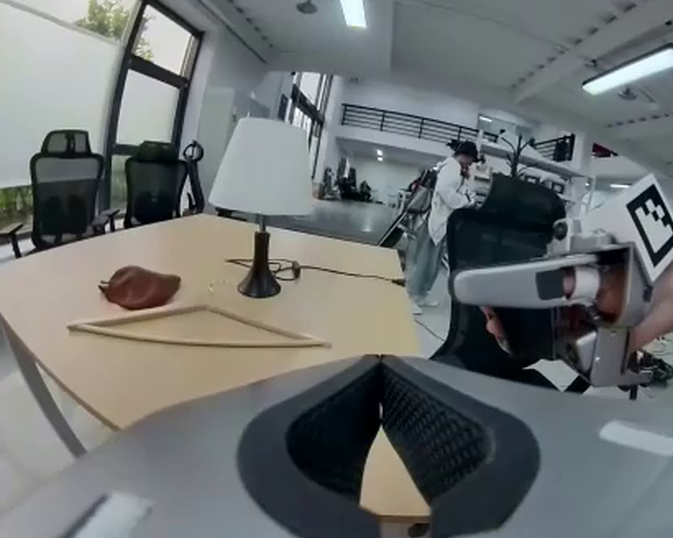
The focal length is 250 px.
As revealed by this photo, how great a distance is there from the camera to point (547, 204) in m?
0.61

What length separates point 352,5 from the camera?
1.37m

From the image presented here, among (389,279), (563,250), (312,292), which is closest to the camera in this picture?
(563,250)

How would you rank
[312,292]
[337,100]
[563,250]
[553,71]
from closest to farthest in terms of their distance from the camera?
[563,250], [312,292], [553,71], [337,100]

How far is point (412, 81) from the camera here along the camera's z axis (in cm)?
279.6

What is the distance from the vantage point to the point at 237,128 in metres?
0.41

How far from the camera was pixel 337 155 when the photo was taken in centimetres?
426.1

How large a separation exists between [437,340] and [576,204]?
3.25 m

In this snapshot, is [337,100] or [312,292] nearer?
[312,292]

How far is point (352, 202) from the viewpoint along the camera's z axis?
4354 millimetres

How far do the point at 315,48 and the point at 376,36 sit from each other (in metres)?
1.04

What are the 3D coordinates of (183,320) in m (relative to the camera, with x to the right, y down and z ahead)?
(-0.273, 0.096, 0.419)

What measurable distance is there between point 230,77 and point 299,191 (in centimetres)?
332.2

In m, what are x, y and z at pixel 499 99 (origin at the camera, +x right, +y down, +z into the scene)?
(2.300, -2.421, 2.560)

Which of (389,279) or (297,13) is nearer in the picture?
(389,279)

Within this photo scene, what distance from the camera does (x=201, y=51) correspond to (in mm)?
2130

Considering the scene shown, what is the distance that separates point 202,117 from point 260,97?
4.472 feet

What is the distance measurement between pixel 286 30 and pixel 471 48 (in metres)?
2.34

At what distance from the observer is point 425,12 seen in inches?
60.10

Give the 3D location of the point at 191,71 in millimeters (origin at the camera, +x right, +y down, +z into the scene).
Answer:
(-1802, -2209, 2201)

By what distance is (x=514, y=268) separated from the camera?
13.9 cm

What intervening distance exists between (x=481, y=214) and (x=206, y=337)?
75.4 centimetres

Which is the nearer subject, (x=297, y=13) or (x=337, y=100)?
(x=297, y=13)
